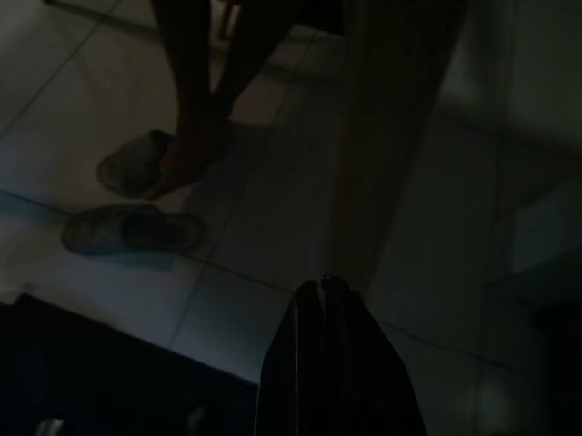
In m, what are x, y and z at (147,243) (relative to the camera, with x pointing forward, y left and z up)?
(0.707, 0.275, -0.059)

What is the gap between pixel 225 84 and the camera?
2.463ft

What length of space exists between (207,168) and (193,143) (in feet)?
0.308

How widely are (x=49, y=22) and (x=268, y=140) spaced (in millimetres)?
682

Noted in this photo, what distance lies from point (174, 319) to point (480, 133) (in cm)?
80.5

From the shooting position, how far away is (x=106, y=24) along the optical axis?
38.72 inches

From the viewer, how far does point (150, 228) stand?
715mm

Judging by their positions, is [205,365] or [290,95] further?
[290,95]

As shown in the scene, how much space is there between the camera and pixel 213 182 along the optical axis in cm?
81.5

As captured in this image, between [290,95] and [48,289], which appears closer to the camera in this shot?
[48,289]

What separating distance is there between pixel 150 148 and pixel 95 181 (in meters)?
0.154

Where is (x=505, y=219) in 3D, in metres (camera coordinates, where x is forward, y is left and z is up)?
(0.811, -0.474, -0.013)

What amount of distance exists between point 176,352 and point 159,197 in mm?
311

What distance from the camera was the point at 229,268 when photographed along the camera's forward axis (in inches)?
28.76

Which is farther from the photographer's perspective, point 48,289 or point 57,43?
point 57,43

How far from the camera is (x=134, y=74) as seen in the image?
0.913 meters

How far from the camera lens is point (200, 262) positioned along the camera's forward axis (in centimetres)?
73.1

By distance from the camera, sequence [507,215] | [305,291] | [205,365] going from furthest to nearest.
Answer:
[507,215] > [205,365] > [305,291]

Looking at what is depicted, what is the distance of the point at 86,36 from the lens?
96.0cm

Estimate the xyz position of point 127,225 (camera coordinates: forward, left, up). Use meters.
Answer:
(0.678, 0.301, -0.023)

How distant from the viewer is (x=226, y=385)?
63.9cm

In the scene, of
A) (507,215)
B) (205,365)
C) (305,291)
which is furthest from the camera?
(507,215)

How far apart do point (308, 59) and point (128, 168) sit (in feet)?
1.769
